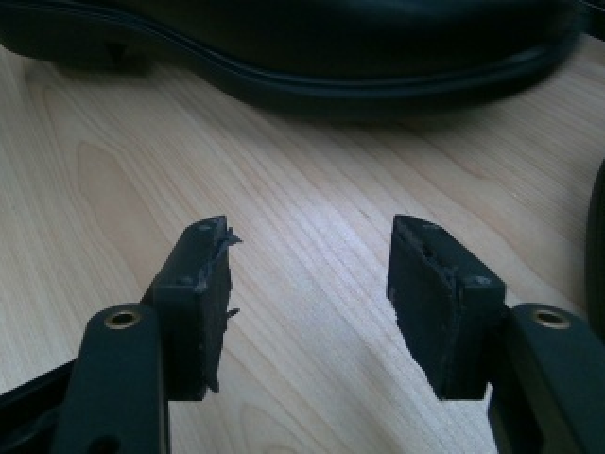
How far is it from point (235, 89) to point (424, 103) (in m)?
0.077

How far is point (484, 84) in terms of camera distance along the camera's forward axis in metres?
0.150

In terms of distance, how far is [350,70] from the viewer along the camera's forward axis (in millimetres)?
154

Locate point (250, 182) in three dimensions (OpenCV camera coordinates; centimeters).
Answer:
(-2.4, -2.0, 18.6)

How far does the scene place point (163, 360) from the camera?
6.5 centimetres

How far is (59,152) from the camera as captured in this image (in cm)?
20.7

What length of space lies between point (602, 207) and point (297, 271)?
0.105 metres

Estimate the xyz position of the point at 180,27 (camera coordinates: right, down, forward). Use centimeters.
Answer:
(-5.2, -8.5, 17.1)

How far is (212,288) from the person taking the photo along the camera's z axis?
0.076m

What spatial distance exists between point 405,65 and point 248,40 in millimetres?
61

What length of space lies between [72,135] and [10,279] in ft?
0.271

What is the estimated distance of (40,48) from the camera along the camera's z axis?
0.683ft

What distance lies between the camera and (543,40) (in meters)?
0.147

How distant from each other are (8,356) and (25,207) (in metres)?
0.074

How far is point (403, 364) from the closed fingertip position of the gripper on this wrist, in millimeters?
60

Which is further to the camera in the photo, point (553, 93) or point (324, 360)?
point (553, 93)

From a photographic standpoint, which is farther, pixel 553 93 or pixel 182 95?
pixel 182 95

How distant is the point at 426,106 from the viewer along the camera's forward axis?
6.19 inches

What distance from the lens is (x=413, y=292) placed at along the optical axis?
0.294 feet

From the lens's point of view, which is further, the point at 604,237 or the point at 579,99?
the point at 579,99

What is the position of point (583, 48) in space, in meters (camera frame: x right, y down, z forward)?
(0.134, -0.086, 0.205)

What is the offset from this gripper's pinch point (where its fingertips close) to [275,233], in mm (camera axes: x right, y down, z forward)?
(-13, -4, 59)

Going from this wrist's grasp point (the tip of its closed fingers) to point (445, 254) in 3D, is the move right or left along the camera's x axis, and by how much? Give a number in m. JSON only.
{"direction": "right", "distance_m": 0.026}

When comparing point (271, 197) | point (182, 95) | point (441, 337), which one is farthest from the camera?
point (182, 95)

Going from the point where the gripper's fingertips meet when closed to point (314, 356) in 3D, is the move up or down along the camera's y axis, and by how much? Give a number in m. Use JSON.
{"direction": "down", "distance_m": 0.039}

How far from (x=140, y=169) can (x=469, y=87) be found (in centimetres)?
14.8

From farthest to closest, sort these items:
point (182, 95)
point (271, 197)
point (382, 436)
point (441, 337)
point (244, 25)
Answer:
point (182, 95) > point (271, 197) > point (244, 25) > point (382, 436) > point (441, 337)
